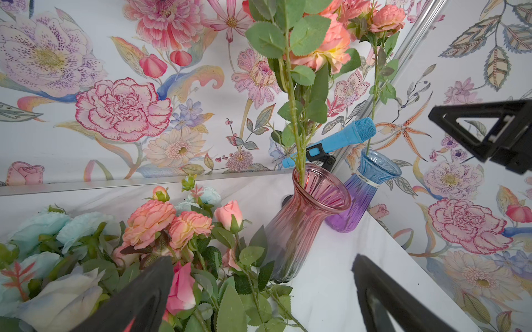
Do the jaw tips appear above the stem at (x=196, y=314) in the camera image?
yes
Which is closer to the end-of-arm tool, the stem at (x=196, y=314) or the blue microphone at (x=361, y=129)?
stem
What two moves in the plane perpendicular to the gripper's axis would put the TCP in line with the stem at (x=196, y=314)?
left: 8.6 cm; down: 18.5 cm
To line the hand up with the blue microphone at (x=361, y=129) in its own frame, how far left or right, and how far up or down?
right: 20.2 cm; down: 3.0 cm
